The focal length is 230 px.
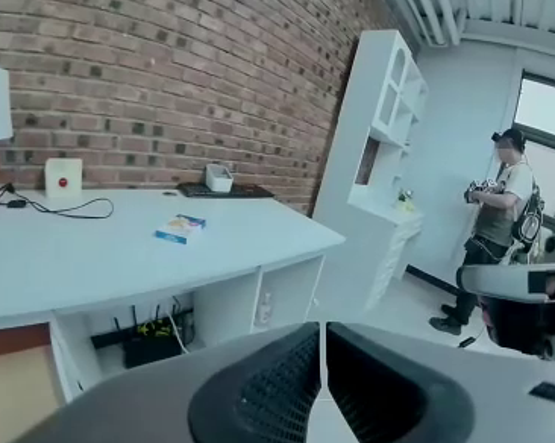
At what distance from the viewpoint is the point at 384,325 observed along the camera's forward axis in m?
1.440

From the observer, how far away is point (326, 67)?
4.041ft

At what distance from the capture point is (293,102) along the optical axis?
3.942 feet

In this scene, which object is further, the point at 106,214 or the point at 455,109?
the point at 455,109

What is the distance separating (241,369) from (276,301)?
1.108 meters

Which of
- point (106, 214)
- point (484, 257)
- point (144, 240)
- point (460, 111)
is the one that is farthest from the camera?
point (460, 111)

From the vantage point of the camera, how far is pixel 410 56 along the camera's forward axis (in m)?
1.228

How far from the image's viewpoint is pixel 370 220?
1.311 m

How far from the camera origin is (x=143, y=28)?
0.624 meters

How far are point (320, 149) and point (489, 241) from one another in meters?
1.424

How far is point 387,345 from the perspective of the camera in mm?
74

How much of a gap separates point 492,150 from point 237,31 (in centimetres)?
235.3

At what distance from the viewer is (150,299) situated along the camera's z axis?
41.7cm

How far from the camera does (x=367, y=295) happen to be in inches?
53.83

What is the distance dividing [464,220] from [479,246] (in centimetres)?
66.6

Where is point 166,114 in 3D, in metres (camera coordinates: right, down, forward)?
(-0.450, -0.412, 0.832)

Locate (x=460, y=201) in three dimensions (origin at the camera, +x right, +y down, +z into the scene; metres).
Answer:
(1.792, -0.190, 1.826)

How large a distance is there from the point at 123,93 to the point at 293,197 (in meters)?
1.099

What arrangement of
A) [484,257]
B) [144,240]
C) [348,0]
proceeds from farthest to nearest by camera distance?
[484,257]
[348,0]
[144,240]

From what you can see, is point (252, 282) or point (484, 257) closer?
point (252, 282)

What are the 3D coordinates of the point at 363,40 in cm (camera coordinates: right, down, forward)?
(52.5, -120.6, 119.1)

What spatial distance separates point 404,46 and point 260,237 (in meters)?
1.544
